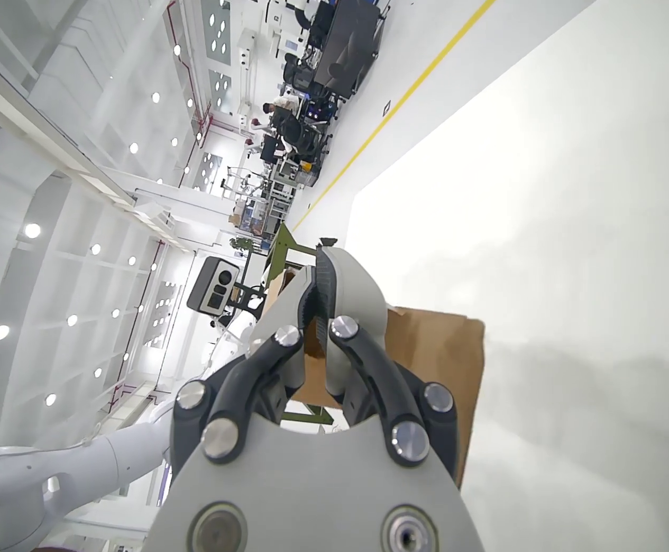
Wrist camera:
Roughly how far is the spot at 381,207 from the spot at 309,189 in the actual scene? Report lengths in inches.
145.9
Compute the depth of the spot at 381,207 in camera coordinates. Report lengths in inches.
23.0
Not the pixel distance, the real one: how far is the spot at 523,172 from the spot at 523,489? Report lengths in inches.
12.5
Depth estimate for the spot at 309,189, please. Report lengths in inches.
159.0
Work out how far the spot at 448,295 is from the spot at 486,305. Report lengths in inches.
2.4
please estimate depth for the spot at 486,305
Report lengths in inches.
11.4
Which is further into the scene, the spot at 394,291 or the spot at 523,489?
spot at 394,291
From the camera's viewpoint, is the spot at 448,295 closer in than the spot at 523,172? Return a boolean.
False
